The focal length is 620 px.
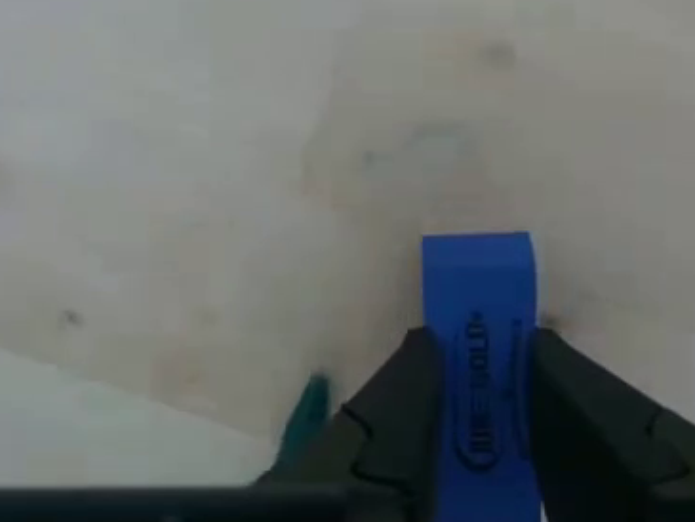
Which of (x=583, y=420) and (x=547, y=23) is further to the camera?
(x=547, y=23)

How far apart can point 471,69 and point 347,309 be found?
5.0 cm

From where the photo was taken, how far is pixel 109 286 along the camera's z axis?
0.12 m

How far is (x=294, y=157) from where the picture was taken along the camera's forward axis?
0.383 feet

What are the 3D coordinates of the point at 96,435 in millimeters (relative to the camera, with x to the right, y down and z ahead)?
(-48, 34, 126)

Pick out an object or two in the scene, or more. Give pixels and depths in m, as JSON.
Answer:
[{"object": "blue eraser", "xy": [478, 288], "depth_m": 0.099}]

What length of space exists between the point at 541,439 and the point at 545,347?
0.047ft

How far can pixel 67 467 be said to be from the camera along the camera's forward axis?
0.417ft

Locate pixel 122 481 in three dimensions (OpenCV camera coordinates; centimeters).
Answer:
(-4.3, 4.3, 12.6)

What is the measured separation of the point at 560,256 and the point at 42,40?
0.339ft

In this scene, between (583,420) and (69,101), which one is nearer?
(583,420)

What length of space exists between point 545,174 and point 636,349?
38 millimetres

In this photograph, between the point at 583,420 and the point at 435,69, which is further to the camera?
the point at 435,69

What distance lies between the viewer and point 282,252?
11.9 centimetres

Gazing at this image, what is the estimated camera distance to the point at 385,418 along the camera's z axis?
2.85 inches

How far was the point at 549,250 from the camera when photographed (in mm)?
113

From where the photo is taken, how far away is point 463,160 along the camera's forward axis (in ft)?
0.37

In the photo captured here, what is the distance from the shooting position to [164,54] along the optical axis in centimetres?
11.7
